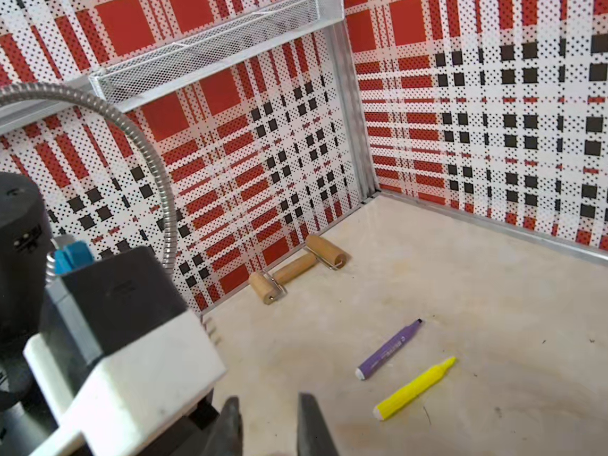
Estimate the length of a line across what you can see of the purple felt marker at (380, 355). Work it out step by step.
Physical size ≈ 12.4 cm
Opposite edges: (357, 377), (421, 319)
Apparent size = √((421 - 357)² + (377 - 319)²) = 86 px
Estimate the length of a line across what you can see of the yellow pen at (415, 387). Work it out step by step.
Physical size ≈ 12.3 cm
Opposite edges: (375, 416), (456, 360)
Apparent size = √((456 - 375)² + (416 - 360)²) = 98 px
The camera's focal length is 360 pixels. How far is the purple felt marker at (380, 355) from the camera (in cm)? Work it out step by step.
Depth = focal length · physical size / apparent size = 360 · 12.4 / 86 = 51.9 cm
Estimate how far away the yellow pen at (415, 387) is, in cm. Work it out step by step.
Depth = focal length · physical size / apparent size = 360 · 12.3 / 98 = 45.2 cm
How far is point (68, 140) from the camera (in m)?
0.567
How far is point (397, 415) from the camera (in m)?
0.419
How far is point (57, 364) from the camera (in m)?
0.100
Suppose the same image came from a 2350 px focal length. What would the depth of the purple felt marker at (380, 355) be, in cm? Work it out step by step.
Depth = focal length · physical size / apparent size = 2350 · 12.4 / 86 = 338.8 cm
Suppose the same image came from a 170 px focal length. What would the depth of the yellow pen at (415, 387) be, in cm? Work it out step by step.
Depth = focal length · physical size / apparent size = 170 · 12.3 / 98 = 21.3 cm
